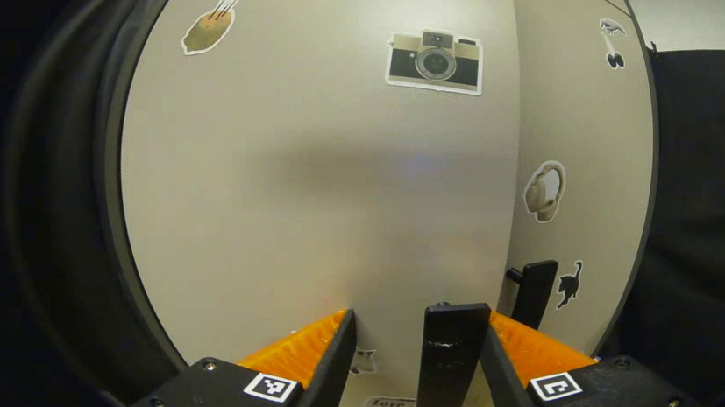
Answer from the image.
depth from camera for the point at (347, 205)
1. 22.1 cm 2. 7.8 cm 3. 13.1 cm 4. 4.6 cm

3.

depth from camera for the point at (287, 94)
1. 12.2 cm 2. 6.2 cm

1.

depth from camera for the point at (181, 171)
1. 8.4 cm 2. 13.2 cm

2.

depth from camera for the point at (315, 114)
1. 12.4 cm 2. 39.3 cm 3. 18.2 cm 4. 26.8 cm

1.

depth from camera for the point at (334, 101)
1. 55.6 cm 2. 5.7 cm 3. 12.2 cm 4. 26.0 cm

3.

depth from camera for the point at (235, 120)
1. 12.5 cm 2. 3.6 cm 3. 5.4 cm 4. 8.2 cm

1.

